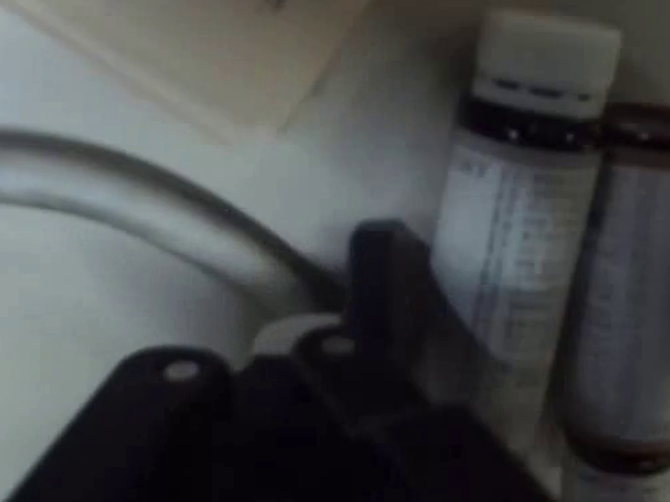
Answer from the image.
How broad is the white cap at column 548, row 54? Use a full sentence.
In reality, the white cap at column 548, row 54 is 21 mm wide.
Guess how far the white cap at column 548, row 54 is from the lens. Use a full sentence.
The distance between the lens and the white cap at column 548, row 54 is 152 mm.
